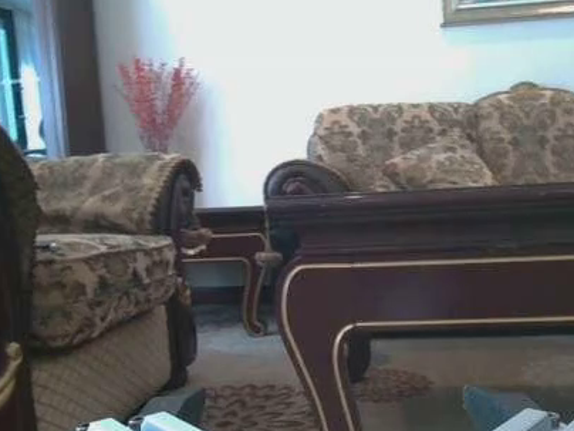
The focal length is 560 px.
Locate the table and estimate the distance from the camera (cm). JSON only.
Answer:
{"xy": [490, 242], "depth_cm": 80.3}

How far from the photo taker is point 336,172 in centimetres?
201.9

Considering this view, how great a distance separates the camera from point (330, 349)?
845mm

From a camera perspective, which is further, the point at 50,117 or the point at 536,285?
the point at 50,117

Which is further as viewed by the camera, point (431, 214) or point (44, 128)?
point (44, 128)

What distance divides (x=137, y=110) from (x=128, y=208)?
150.0 centimetres

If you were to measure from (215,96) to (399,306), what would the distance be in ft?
7.629

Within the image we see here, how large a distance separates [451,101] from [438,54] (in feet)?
1.188

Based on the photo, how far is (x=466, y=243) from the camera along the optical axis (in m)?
0.809

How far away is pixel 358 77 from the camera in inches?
112.80

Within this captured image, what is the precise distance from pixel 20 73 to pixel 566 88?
8.570 ft

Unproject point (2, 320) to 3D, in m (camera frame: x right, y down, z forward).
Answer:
(-0.406, 0.151, 0.800)

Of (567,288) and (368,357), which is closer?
(567,288)

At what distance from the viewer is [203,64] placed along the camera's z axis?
116.87 inches

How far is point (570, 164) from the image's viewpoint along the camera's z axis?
2.416 m

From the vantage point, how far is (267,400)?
1.407 m

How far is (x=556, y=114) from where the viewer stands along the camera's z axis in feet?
8.082

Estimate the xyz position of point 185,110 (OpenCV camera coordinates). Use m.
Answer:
(-0.523, -0.538, 2.985)
